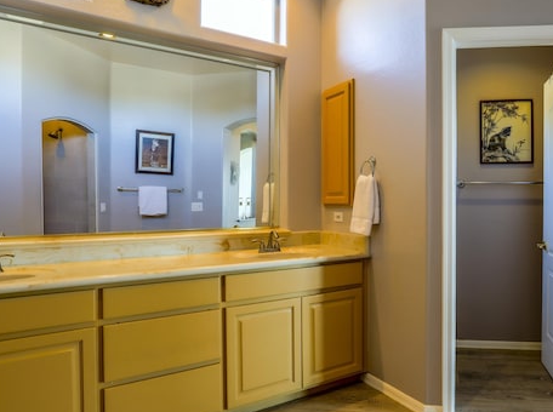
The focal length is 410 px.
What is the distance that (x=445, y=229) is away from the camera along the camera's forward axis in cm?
212

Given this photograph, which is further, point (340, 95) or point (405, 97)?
point (340, 95)

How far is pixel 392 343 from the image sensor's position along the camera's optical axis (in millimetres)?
2416

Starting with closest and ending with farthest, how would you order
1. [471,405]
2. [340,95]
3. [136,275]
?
1. [136,275]
2. [471,405]
3. [340,95]

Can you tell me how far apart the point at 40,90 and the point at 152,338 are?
4.67ft

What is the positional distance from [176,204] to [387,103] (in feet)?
4.76

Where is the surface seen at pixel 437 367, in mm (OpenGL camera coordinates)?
(886, -890, -2155)

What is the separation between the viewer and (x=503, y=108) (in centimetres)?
311

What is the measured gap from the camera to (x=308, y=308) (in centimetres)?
240

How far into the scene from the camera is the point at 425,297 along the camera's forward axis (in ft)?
7.13

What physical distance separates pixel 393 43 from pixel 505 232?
1817 mm

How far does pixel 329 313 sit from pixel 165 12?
207 centimetres

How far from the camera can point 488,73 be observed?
315cm

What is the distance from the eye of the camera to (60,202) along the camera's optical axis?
233cm

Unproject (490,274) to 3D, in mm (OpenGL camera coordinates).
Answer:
(1752, -561, -3159)

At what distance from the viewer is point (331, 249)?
2775mm

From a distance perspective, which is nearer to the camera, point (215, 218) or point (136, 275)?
point (136, 275)

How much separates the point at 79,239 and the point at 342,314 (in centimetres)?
158

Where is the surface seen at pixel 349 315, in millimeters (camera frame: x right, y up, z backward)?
(473, -699, -2551)

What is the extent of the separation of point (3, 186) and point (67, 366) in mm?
1011

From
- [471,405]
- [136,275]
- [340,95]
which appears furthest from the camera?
[340,95]

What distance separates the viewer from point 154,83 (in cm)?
256
